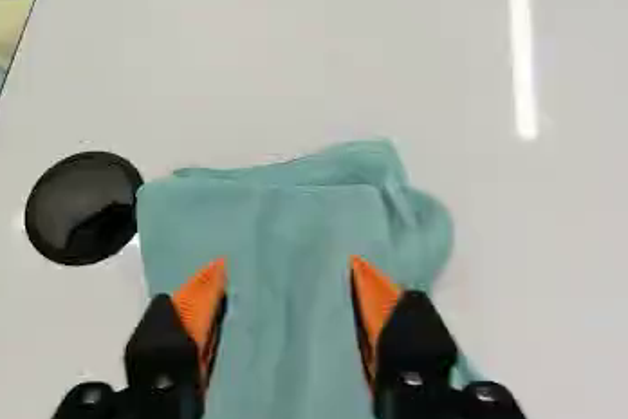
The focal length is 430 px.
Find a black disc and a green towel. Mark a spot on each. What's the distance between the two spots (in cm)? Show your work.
Black disc: at (80, 208), depth ≈ 31.9 cm
Green towel: at (293, 380), depth ≈ 24.4 cm
Gap across the image ≈ 18.3 cm
Depth gap = 31.9 - 24.4 = 7.5 cm
Distance = √(gap across the image² + depth gap²) = √(18.3² + 7.5²) = 19.8 cm
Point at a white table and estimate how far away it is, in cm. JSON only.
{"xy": [591, 380], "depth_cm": 27.3}
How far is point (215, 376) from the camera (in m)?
0.252
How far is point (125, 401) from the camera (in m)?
0.124
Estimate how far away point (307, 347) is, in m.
0.248
